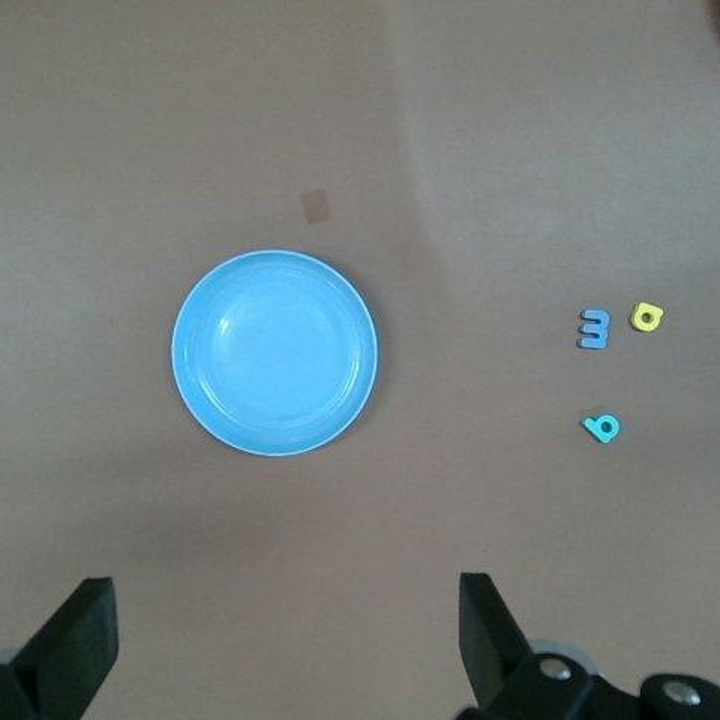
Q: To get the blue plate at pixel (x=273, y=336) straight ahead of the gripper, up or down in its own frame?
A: up
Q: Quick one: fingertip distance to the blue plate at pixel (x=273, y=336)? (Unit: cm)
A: 41.8
